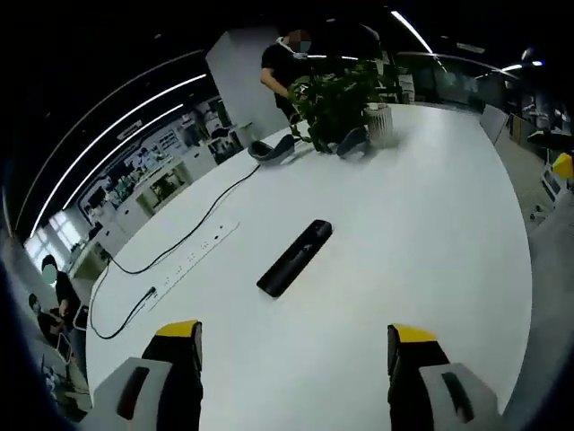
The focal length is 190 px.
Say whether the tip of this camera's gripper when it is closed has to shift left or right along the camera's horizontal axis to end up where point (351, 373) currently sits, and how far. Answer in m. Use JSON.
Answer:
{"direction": "right", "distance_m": 0.061}

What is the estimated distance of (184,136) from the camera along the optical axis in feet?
7.657

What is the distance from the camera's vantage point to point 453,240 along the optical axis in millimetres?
221

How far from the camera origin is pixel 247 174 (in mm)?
630

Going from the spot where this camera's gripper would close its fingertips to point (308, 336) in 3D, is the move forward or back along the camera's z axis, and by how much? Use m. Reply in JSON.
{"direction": "forward", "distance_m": 0.077}

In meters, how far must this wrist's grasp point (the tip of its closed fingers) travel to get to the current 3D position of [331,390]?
0.127

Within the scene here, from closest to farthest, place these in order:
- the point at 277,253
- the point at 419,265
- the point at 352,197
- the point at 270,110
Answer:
1. the point at 419,265
2. the point at 277,253
3. the point at 352,197
4. the point at 270,110

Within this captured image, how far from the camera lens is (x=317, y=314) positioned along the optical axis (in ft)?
0.720

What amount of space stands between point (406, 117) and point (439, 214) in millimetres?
796

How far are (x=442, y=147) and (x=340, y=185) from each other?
0.399 m

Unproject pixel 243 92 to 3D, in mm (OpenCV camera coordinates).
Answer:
(-799, -2068, 2227)

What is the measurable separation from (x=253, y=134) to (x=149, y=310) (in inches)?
118.54

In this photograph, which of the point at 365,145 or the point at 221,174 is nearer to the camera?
the point at 365,145

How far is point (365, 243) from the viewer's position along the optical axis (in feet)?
0.908

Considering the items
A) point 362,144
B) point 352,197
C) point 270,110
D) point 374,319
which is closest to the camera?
point 374,319

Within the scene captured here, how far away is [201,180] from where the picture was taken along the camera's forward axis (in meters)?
0.787

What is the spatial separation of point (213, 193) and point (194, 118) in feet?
11.748

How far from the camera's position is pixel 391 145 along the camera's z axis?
0.502 m

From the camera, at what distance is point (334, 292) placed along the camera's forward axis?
23.5 centimetres

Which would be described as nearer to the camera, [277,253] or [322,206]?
[277,253]

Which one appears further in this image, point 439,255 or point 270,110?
point 270,110

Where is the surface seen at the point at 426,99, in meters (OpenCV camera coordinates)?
(3.912, -3.920, 3.668)

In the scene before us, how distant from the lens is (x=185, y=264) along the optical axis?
0.370 metres

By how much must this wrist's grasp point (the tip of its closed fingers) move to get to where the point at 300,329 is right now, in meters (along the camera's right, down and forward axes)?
(0.008, 0.073, 0.086)

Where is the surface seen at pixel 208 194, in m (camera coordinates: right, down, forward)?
(-0.314, -0.125, 0.618)

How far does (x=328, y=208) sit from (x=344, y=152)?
0.217 metres

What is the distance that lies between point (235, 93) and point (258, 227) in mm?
3025
